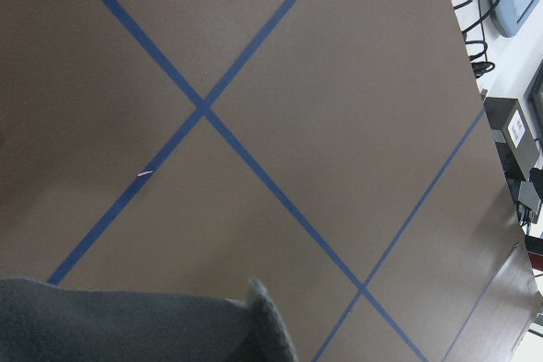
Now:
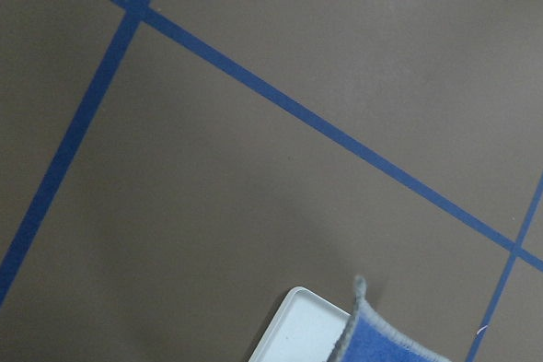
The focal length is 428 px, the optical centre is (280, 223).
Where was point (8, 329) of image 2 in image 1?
out of view
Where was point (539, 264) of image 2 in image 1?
[228, 137]
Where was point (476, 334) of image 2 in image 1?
[137, 176]
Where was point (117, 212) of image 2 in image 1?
out of view
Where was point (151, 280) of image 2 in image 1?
out of view
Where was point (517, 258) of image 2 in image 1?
[202, 117]
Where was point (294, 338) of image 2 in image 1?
out of view
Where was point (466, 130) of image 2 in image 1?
out of view
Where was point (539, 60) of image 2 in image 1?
out of view
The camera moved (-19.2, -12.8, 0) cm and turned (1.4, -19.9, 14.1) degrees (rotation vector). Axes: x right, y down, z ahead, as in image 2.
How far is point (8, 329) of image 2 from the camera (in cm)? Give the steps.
Match in image 1: out of view, so can't triangulate
Depth ≈ 26.9 cm
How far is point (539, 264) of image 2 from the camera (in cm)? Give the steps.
Match in image 1: (228, 137)
Lens distortion: small
Without the rotation = (228, 137) rotated by (-1.4, 19.9, -14.1) degrees = (358, 144)
Parallax in x = 358 - 539 = -181 px
Pixels from centre = 358 - 280 = 78 px
Depth = (focal length · move right - pixels from centre · move ahead) / parallax = (428 · (-19.2) - 78 · 0) / (-181) = (-8217.6 - 0) / (-181) = -8217.6 / (-181) = 45.4 cm
